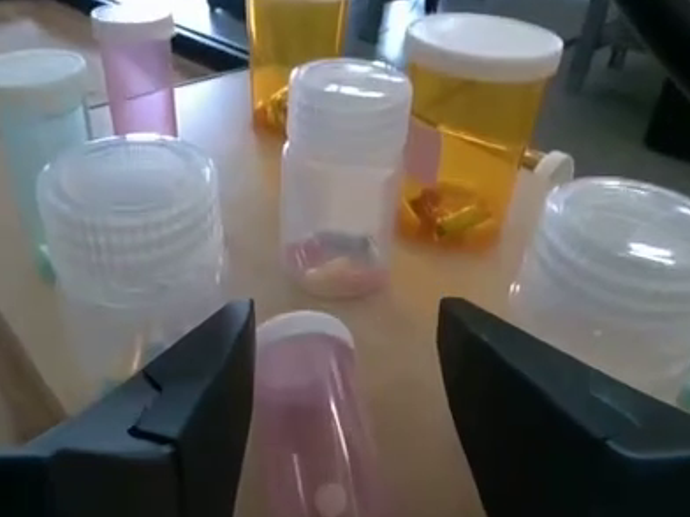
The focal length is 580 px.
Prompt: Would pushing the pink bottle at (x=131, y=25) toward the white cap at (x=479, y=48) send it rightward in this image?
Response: Yes

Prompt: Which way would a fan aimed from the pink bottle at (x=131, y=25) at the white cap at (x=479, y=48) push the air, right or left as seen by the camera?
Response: Right

